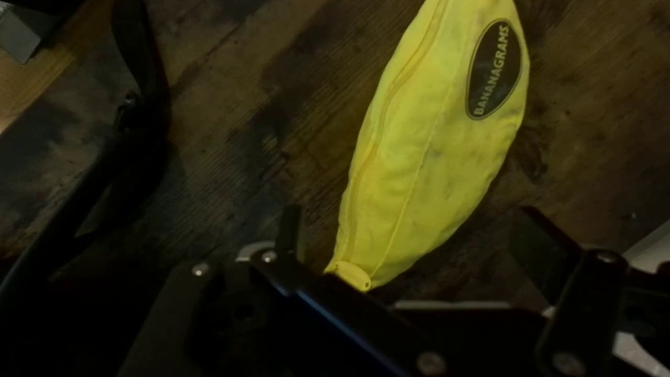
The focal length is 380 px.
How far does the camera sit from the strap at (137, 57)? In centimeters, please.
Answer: The strap at (137, 57) sits about 23.3 cm away.
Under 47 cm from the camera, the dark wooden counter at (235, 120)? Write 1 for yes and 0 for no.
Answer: 1
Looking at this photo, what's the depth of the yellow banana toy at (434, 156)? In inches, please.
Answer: 8.3 in or so.
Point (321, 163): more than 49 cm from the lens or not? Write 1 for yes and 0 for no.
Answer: 0
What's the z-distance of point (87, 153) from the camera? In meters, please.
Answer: Point (87, 153) sits about 0.250 m away.
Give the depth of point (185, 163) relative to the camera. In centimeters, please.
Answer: Depth: 25.6 cm.
